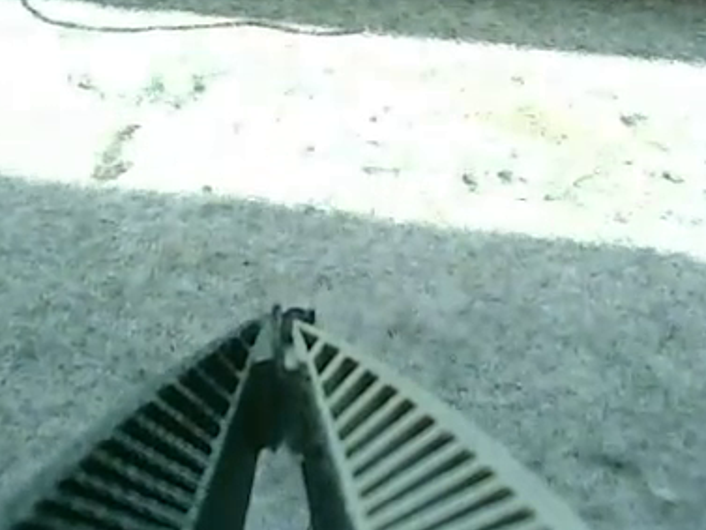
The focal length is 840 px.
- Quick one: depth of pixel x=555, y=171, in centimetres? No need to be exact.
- 29 cm.
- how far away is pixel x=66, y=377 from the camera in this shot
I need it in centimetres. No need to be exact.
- 22 cm.
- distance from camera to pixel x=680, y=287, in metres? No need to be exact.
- 0.27 m.
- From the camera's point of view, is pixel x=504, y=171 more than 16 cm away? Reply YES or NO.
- YES.
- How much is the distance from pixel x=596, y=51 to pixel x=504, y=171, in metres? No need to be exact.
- 0.09 m.
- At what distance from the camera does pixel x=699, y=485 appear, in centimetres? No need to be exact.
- 22 cm.
